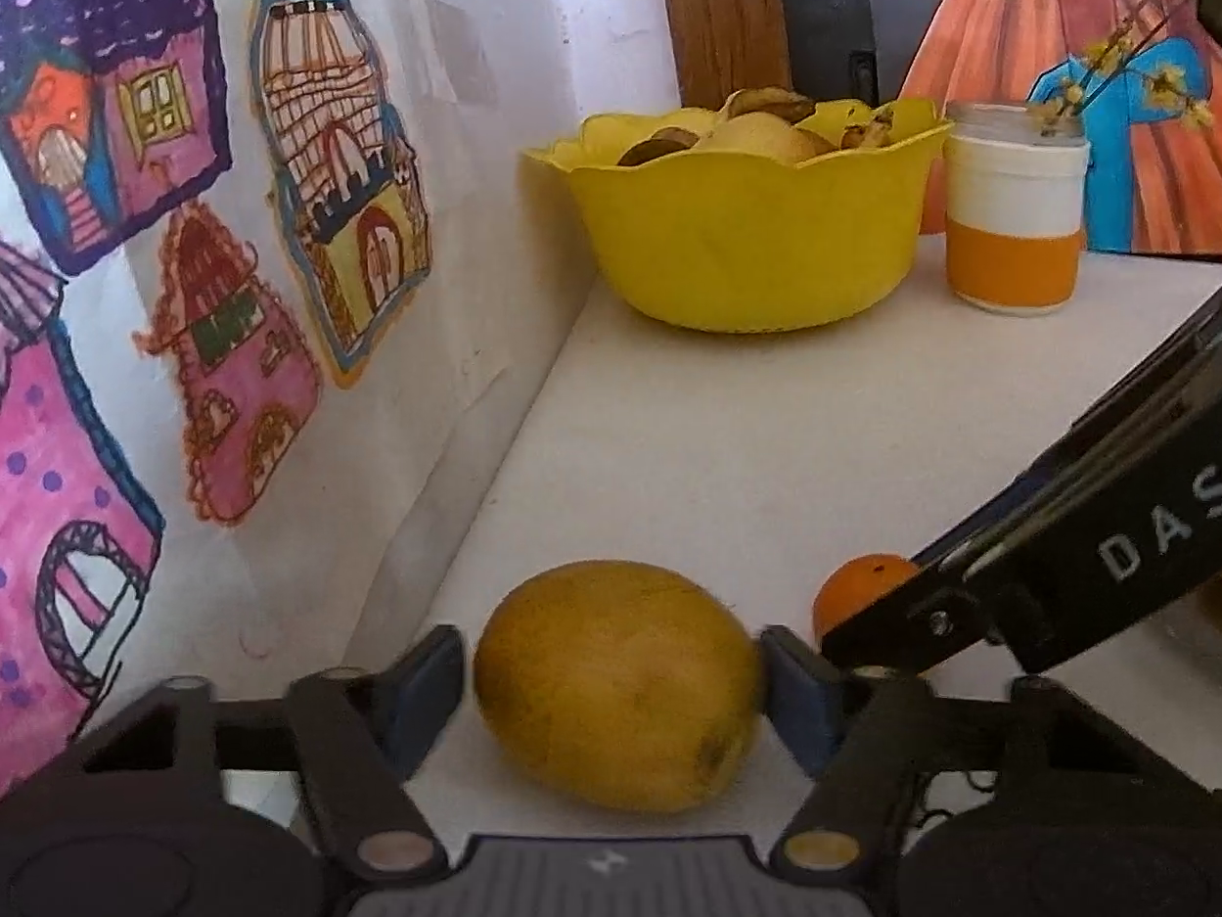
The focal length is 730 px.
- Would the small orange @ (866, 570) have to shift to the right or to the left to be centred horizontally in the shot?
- Left.
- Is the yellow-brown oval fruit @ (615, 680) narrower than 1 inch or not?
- Nope.
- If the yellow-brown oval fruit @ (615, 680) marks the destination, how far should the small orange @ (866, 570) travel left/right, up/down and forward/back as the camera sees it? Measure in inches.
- Left: 2.4 inches; down: 0.5 inches; back: 1.6 inches.
